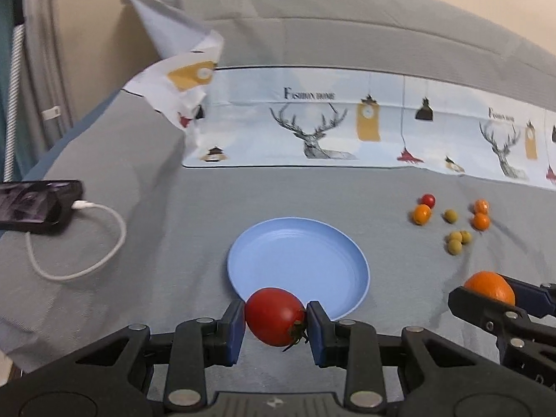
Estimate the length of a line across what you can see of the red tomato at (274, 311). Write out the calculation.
Real size ~ 2.8 cm
Endpoints: (273, 346), (275, 288)
Apparent size = sqrt((275 - 273)**2 + (346 - 288)**2) = 58 px
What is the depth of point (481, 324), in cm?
14.2
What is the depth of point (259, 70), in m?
0.658
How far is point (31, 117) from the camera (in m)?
0.614
